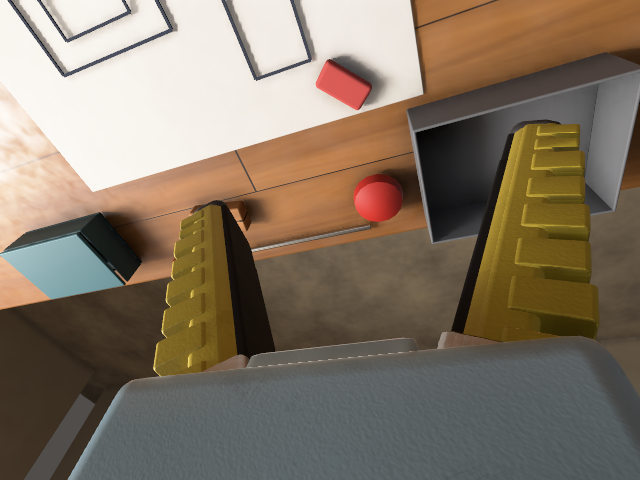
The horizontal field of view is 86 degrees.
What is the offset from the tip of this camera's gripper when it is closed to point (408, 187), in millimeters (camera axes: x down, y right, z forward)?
(-47, 92, 281)

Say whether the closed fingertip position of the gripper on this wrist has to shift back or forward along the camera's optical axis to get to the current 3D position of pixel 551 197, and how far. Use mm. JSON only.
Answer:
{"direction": "back", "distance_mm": 57}

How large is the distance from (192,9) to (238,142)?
0.431 ft

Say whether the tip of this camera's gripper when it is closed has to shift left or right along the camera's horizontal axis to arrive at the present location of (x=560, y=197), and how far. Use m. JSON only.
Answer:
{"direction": "right", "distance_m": 0.040}

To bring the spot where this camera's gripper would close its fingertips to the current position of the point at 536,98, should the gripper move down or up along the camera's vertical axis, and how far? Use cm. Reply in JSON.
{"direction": "up", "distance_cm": 10.1}

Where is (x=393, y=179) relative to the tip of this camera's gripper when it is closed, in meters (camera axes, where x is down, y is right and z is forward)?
(-0.053, 0.070, 0.261)

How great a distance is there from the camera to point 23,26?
1.132ft

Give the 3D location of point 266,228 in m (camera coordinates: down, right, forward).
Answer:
(-0.016, -0.075, 0.481)

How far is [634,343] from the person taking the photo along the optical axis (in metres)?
1.617

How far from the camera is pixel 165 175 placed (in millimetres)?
443

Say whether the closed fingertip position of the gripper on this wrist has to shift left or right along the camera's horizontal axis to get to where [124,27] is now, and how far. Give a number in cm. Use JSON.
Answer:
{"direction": "left", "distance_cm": 20.7}

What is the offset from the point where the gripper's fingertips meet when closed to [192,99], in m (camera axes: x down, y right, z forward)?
(-0.136, -0.155, 0.236)

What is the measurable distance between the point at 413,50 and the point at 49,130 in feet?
1.402

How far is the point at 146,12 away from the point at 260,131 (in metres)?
0.149

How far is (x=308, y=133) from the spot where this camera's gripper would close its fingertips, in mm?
272

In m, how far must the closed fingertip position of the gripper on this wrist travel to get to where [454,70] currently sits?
0.271

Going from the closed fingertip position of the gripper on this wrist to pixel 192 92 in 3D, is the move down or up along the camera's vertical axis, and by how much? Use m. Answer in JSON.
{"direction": "up", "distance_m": 0.141}

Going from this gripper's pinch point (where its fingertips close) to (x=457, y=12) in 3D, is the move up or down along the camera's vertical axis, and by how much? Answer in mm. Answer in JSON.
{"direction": "up", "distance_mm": 185}

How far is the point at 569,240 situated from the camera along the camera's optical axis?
6.9 centimetres

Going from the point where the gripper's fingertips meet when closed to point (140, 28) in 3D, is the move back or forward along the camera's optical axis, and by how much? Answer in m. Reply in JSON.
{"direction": "forward", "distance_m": 0.197}
